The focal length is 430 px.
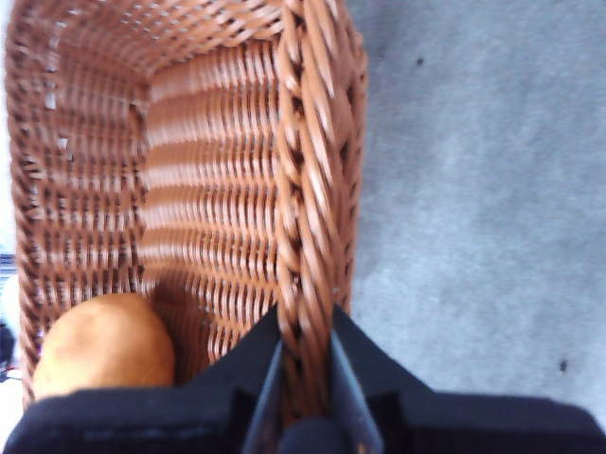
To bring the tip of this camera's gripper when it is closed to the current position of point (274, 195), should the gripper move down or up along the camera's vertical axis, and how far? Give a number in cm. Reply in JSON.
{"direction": "up", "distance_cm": 3.8}

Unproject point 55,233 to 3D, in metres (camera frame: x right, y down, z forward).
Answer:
(-0.118, 0.003, 0.199)

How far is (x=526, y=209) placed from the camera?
20.2 centimetres

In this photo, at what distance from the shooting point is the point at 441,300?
0.222 meters

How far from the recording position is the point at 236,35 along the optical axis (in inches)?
7.03

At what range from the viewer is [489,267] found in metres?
0.210

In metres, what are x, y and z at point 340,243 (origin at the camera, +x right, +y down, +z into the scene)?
(0.008, 0.005, 0.108)

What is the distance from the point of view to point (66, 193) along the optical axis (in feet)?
0.668

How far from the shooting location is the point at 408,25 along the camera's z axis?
238mm

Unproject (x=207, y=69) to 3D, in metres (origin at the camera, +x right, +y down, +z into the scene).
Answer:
(-0.047, -0.071, 0.194)

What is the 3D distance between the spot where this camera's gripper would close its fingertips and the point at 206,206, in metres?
0.077

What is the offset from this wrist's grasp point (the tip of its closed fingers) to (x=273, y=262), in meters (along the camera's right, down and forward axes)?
(-0.014, -0.012, 0.028)

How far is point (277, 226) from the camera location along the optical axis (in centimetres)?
10.1

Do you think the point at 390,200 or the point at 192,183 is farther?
the point at 390,200

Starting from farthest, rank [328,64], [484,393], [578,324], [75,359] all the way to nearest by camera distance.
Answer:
[484,393], [578,324], [75,359], [328,64]

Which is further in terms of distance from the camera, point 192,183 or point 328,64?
point 192,183

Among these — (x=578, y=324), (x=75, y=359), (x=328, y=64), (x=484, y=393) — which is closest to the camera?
(x=328, y=64)

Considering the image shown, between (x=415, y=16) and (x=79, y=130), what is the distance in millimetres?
186

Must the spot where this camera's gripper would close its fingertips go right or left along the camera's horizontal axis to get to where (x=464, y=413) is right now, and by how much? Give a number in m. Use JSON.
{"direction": "right", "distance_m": 0.020}

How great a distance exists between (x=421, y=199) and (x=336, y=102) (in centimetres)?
14.1

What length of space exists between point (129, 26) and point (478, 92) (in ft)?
0.558

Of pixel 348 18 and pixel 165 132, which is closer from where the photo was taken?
pixel 348 18

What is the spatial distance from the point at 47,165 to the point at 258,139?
0.104 m

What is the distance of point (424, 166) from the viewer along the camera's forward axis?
230 millimetres

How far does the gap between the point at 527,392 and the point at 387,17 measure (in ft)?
0.689

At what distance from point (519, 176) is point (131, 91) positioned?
0.198 m

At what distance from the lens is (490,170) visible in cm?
21.2
